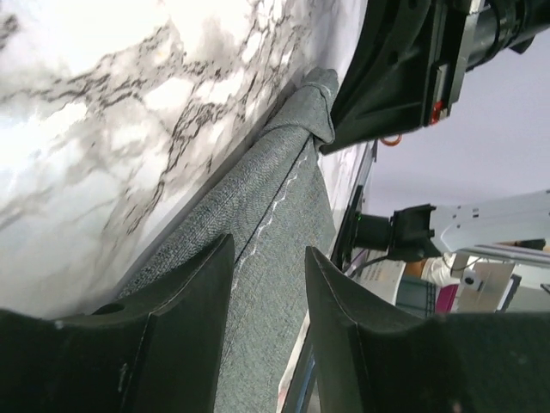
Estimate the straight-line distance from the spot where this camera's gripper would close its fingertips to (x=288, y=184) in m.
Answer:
0.08

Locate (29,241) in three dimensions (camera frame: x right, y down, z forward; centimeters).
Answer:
(-5.5, 0.7, 7.3)

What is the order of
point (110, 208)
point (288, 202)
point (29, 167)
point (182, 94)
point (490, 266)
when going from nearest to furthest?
point (29, 167) < point (110, 208) < point (182, 94) < point (288, 202) < point (490, 266)

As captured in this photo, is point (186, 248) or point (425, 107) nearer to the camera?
point (186, 248)

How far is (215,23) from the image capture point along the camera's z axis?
0.417ft

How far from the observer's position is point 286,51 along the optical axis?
0.20 metres

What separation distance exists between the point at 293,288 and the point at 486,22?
0.23 metres

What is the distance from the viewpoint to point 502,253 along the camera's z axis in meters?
0.73

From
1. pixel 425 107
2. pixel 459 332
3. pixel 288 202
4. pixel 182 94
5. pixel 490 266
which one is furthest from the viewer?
pixel 490 266

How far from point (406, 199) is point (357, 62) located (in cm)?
68.0

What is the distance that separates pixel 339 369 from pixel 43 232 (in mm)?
72

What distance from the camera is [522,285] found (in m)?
0.80

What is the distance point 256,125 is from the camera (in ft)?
0.58

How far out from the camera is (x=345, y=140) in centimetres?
26.0

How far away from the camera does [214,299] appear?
0.13 m

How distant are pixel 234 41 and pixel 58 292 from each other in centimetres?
11.5

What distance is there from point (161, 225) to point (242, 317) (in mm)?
86

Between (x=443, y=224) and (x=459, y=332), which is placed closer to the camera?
(x=459, y=332)

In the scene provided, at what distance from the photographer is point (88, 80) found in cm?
8.1

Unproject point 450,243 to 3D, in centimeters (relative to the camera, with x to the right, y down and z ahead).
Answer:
(26.1, 4.9, 50.3)

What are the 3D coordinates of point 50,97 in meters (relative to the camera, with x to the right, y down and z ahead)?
(-0.050, -0.025, 0.073)

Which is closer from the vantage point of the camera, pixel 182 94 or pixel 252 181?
pixel 182 94

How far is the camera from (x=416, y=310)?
8.594 feet

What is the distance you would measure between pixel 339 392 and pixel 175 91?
100 mm

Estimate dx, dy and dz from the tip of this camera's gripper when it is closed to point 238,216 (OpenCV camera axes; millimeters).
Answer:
(-12, -16, 8)

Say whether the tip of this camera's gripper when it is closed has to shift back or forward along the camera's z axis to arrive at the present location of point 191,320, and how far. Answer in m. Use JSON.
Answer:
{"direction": "back", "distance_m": 0.054}

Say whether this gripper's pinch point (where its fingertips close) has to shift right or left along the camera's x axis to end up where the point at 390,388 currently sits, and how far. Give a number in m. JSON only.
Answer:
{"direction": "right", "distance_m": 0.023}
